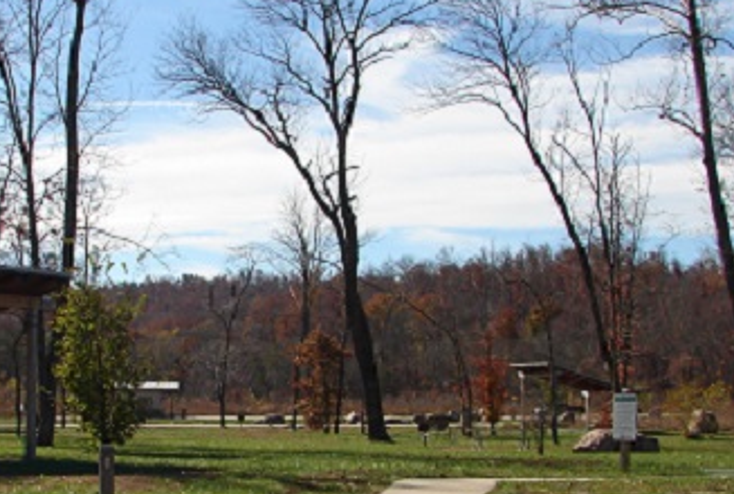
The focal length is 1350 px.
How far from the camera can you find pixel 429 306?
6581 centimetres

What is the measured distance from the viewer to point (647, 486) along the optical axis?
1801cm

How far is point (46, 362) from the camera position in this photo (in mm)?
34836

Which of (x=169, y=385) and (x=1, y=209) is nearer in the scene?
(x=1, y=209)

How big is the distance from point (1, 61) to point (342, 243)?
1148cm

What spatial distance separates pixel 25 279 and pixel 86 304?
5265mm

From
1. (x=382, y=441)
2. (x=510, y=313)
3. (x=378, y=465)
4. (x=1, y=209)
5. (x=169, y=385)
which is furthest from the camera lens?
(x=169, y=385)

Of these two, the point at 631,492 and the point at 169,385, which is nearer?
the point at 631,492

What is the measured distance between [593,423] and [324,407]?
928 cm

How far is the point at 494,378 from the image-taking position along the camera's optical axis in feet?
145

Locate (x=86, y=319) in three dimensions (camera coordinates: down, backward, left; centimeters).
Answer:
(102, -1865, 391)

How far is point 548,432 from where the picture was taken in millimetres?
46953

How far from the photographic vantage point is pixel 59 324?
19.0 metres

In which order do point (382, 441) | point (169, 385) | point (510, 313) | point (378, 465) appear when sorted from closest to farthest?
point (378, 465)
point (382, 441)
point (510, 313)
point (169, 385)

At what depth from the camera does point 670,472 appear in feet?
71.1

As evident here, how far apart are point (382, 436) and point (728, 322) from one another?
48.8 m

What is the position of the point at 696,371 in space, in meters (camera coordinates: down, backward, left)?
(6.68, -74.44, -17.68)

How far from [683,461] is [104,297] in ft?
39.6

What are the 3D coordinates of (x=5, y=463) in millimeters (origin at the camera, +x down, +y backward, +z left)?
(3706, -22837, 6170)

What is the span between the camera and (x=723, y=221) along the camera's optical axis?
32.8 meters

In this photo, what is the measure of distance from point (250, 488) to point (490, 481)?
4.11 m

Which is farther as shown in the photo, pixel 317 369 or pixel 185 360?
pixel 185 360

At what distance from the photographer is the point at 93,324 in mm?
18655
